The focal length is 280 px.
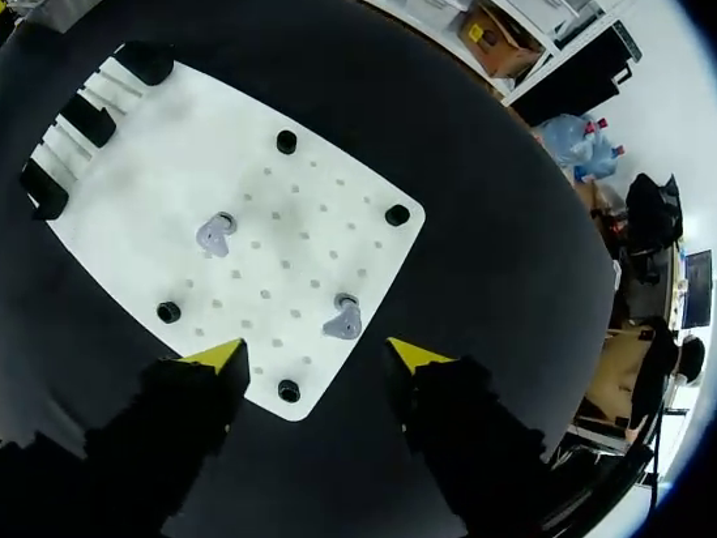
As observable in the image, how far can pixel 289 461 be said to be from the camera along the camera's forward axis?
0.149 meters

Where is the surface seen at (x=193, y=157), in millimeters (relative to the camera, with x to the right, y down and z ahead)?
(-98, -67, 135)

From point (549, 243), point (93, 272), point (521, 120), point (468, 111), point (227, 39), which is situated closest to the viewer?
point (93, 272)

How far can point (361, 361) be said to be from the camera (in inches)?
6.55

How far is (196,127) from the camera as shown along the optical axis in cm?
13.6

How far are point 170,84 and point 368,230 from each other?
177 mm

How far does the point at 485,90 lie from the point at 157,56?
28.7 centimetres

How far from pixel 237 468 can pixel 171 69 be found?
282 mm

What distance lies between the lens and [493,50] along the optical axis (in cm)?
91.8

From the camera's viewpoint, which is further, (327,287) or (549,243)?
(549,243)

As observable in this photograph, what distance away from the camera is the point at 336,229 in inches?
6.28

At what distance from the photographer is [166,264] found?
129 millimetres

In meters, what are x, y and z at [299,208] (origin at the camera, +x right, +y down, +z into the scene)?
(-0.034, -0.035, 0.154)

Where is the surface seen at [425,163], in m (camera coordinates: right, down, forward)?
(0.050, -0.075, 0.187)

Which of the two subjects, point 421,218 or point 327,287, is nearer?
point 327,287

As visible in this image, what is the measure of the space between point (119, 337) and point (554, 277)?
362mm

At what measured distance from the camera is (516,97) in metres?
1.100

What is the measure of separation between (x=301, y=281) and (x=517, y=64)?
159.4 centimetres

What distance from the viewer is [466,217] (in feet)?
0.640

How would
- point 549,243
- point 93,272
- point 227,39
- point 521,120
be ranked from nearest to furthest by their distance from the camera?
point 93,272, point 227,39, point 549,243, point 521,120

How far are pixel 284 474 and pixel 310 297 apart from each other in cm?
13.1

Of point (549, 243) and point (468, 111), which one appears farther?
point (549, 243)

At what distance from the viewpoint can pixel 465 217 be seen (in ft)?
0.639
